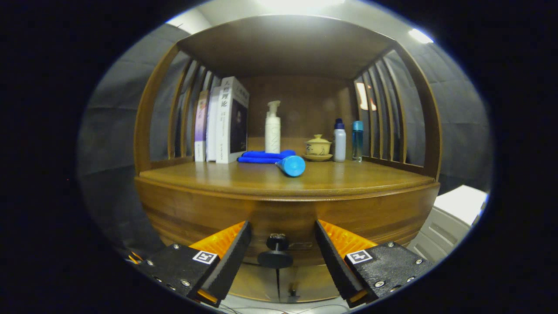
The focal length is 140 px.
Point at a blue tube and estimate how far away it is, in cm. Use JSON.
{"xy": [291, 165], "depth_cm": 21.1}
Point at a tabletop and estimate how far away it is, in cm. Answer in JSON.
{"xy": [340, 176], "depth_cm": 20.7}
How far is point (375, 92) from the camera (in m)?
0.304
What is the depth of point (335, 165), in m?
0.318
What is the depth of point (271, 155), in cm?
35.4
